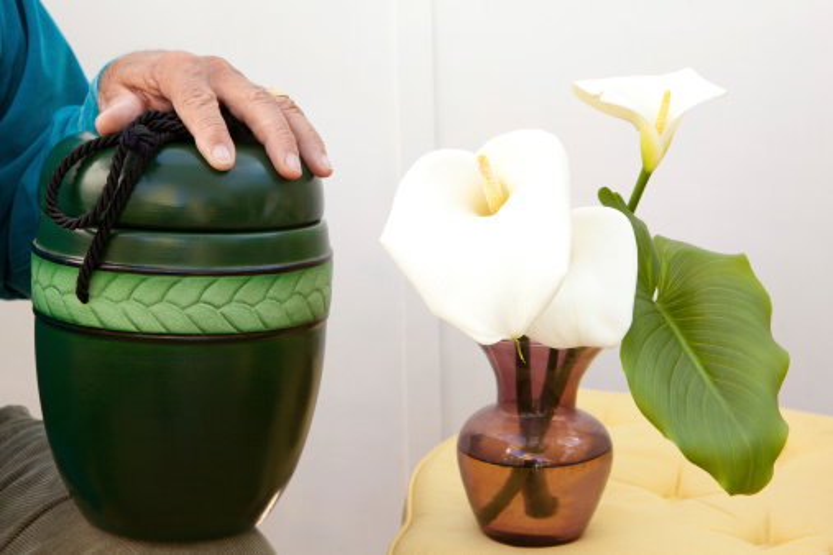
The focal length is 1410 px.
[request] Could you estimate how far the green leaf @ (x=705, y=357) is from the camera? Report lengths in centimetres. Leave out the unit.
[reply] 100.7
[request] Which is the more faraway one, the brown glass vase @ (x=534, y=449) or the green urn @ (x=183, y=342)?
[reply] brown glass vase
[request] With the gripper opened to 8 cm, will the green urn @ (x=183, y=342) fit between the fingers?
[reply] No.
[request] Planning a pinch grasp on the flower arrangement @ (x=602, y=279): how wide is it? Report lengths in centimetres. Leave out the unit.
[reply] 29.9
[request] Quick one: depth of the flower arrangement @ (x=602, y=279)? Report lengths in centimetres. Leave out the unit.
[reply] 92.3
